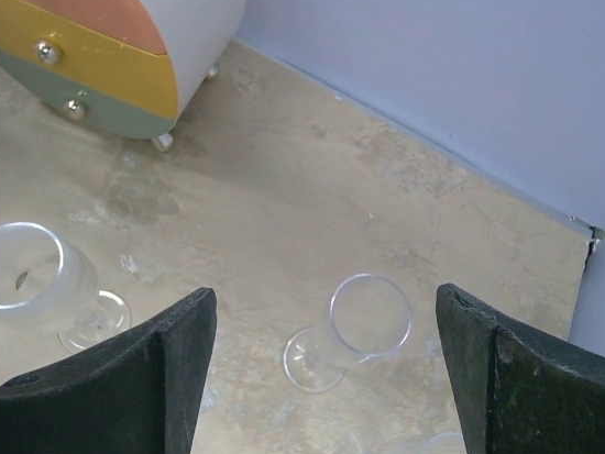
Question: How far off is the spot at pixel <431, 350> from whoever took this picture? Round it.
Answer: 48 cm

Question: Which one is more in the foreground, the spot at pixel <509, 115> or the spot at pixel <149, 122>?
Answer: The spot at pixel <149, 122>

Question: Distance from the spot at pixel <119, 418> to the spot at pixel <31, 308>? Round it.
Answer: 23 cm

Question: From the camera's point of view, which is nearer: the spot at pixel <31, 308> or the spot at pixel <81, 142>?
Answer: The spot at pixel <31, 308>

